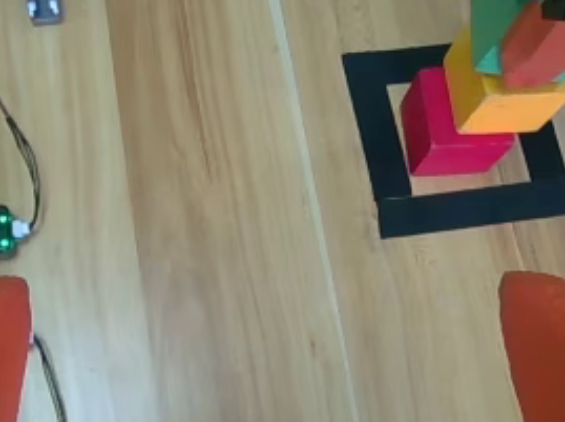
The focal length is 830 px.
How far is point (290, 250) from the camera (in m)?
0.40
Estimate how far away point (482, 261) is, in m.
0.41
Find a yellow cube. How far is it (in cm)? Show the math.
Position in the image: (490, 108)
Edges: (446, 71), (547, 122)
Span in the image = √((547 - 446)² + (122 - 71)²) = 113 px
Physical span ≈ 5.0 cm
Depth = focal length × physical span / span in the image = 830 × 5.0 / 113 = 36.7 cm
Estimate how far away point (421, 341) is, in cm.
39.5
